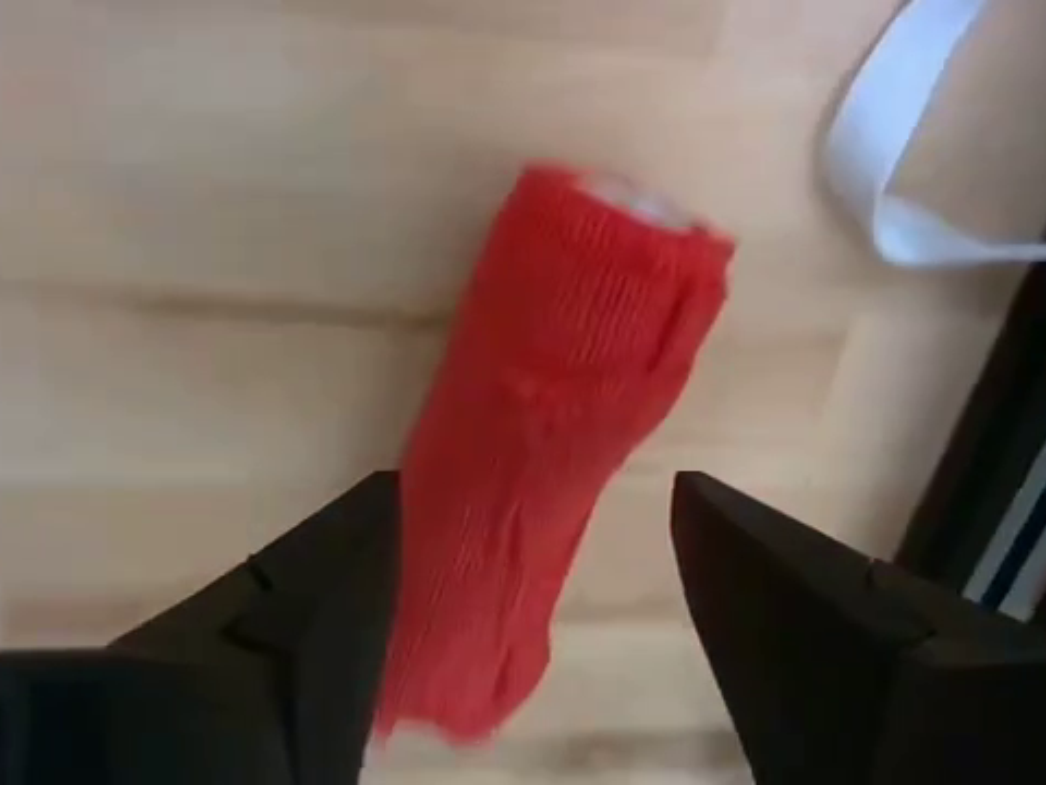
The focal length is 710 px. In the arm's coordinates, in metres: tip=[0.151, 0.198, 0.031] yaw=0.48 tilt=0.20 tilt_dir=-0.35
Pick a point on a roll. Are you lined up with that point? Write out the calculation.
Roll: pixel (556, 415)
Where the gripper would land: (528, 430)
Gap right in the image: about 0.005 m
Gap up in the image: about 0.003 m
Image right, in the arm's axes = (cos(yaw), sin(yaw)) = (cos(0.48), sin(0.48)) = (0.887, 0.462)
Image up, in the arm's axes = (-sin(yaw), cos(yaw)) = (-0.462, 0.887)
Move = gap right * image right + gap up * image up = 0.005 * (0.887, 0.462) + 0.003 * (-0.462, 0.887) = (0.003, 0.005) m
Target = tip + move = (0.151, 0.198) + (0.003, 0.005) = (0.154, 0.203) m
Length of the move = sqrt(0.003^2 + 0.005^2) = 0.006 m
Lined up (within 0.02 m)? 0.006 < 0.02, so yes
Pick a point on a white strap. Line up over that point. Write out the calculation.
White strap: pixel (905, 131)
Where the gripper would land: (528, 430)
Gap right in the image: about 0.081 m
Gap up in the image: about 0.047 m
Image right, in the arm's axes = (cos(yaw), sin(yaw)) = (cos(0.48), sin(0.48)) = (0.887, 0.462)
Image up, in the arm's axes = (-sin(yaw), cos(yaw)) = (-0.462, 0.887)
Move = gap right * image right + gap up * image up = 0.081 * (0.887, 0.462) + 0.047 * (-0.462, 0.887) = (0.050, 0.079) m
Target = tip + move = (0.151, 0.198) + (0.050, 0.079) = (0.201, 0.277) m
Length of the move = sqrt(0.050^2 + 0.079^2) = 0.093 m
Lined up already (within 0.02 m)? 0.093 >= 0.02, so no
